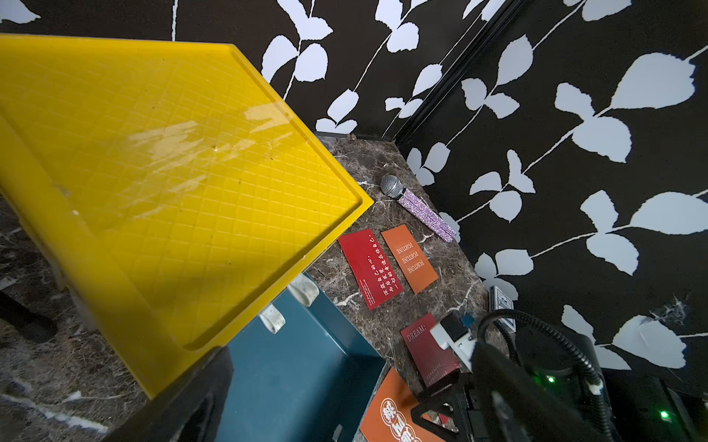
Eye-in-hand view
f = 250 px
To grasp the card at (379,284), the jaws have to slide right.
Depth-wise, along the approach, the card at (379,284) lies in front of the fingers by 0.31m.
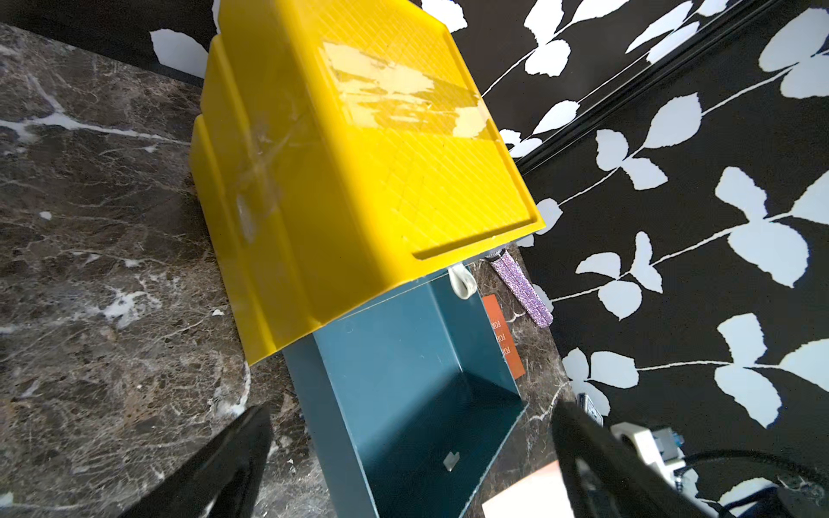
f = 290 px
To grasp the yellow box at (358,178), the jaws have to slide left.
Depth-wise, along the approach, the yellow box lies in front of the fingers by 0.06m.
